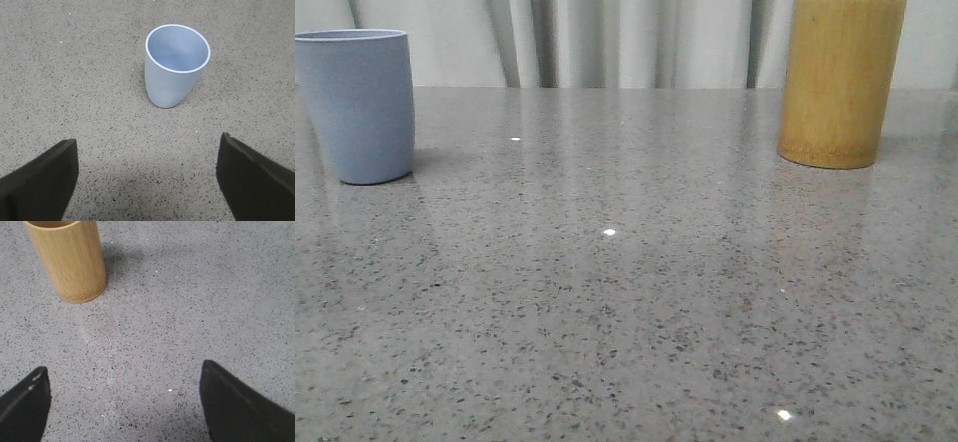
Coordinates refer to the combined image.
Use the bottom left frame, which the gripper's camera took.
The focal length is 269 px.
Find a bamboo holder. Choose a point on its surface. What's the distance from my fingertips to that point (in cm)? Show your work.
Where the fingertips would meet: pixel (129, 383), depth ≈ 11.7 cm
Bamboo holder: pixel (66, 248), depth ≈ 29.4 cm
Forward = object depth - fingertip depth = 29.4 - 11.7 = 17.7 cm
Right of the fingertips ≈ -6.5 cm
Down from the fingertips ≈ -9.9 cm
Total distance = √(forward² + right² + down²) = √(17.7² + (-6.5)² + (-9.9)²) = 21.3 cm
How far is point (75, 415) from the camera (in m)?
0.295
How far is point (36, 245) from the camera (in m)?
0.304
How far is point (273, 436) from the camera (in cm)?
6.4
